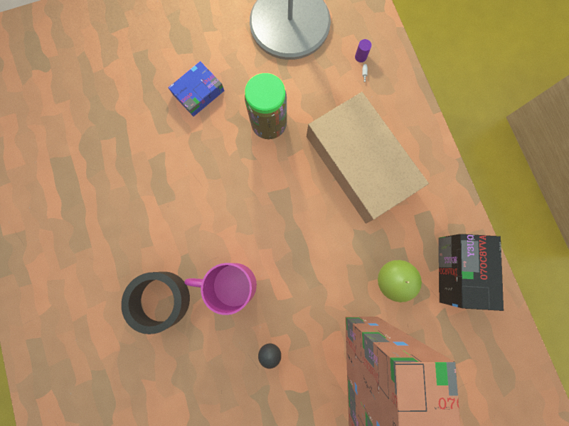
- From the camera, how far is the mug at (226, 287) in meters?
- roughly 0.588 m
- Which is further off, the box at (196, 89) or point (270, 93)?
- the box at (196, 89)
- Please report the distance between the lens and the cylinder at (363, 50). In meters, please.
- roughly 0.624 m
- Give the depth of point (208, 231) relative to the camera. In meters, please.
- roughly 0.608 m
